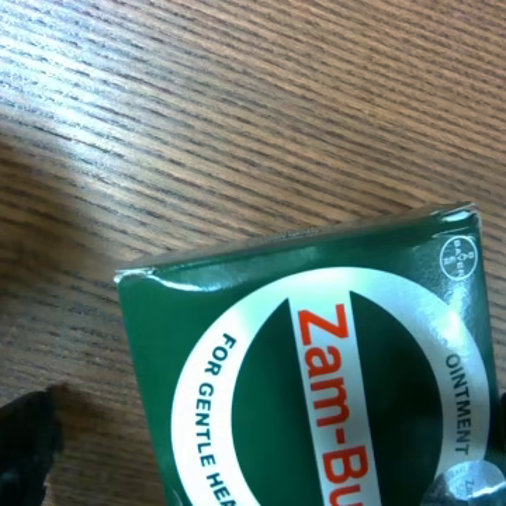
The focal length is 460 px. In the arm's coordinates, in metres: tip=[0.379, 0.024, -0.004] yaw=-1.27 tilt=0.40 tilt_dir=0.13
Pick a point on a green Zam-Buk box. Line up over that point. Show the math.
Green Zam-Buk box: pixel (309, 336)
Going straight down, the gripper lands at: (273, 415)
Offset right in the picture ≈ 0.005 m
Offset up in the picture ≈ 0.022 m
Picture right, in the arm's axes = (cos(yaw), sin(yaw)) = (cos(-1.27), sin(-1.27)) = (0.296, -0.955)
Picture up, in the arm's axes = (-sin(yaw), cos(yaw)) = (0.955, 0.296)
Move = offset right × picture right + offset up × picture up = 0.005 × (0.296, -0.955) + 0.022 × (0.955, 0.296) = (0.022, 0.002) m
Goal = tip + move = (0.379, 0.024) + (0.022, 0.002) = (0.401, 0.026) m
Distance to move = √(0.022² + 0.002²) = 0.022 m
Already lined up (within 0.02 m)? 0.022 ≥ 0.02, so no
